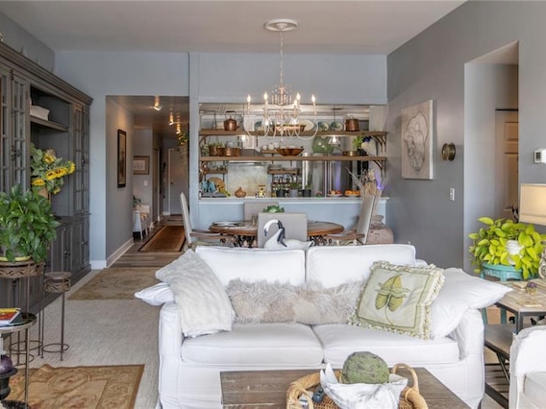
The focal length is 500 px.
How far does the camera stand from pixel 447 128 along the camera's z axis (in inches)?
200

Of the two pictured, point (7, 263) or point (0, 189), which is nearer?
point (7, 263)

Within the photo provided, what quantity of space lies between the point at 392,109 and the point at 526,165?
3.16 m

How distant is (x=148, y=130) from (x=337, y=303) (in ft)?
33.3

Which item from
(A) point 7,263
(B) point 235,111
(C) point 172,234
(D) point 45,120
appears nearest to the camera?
(A) point 7,263

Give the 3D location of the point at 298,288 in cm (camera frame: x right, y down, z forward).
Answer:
(15, 51, 303)

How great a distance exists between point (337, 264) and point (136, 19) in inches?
142

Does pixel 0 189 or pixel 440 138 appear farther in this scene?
pixel 440 138

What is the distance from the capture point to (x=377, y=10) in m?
4.87

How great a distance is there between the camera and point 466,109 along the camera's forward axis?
15.5 ft

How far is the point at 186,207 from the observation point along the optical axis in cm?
531

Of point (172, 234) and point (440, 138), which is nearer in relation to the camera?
point (440, 138)

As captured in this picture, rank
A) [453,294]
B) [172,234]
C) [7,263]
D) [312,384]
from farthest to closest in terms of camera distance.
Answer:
[172,234] > [7,263] > [453,294] > [312,384]

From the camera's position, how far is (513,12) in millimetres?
3919

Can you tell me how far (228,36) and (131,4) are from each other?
1.39 metres

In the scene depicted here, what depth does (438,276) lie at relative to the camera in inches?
107

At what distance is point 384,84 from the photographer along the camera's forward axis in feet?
22.8

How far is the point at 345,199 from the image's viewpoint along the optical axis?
7027mm

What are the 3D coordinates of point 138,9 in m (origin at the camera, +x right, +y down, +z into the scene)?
(-1.30, -1.89, 4.85)

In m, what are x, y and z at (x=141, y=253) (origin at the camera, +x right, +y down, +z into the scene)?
(-2.20, 0.83, 8.41)

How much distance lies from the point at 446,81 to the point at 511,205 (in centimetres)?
141

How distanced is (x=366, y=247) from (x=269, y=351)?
40.8 inches

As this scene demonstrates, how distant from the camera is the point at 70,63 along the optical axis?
6689 millimetres
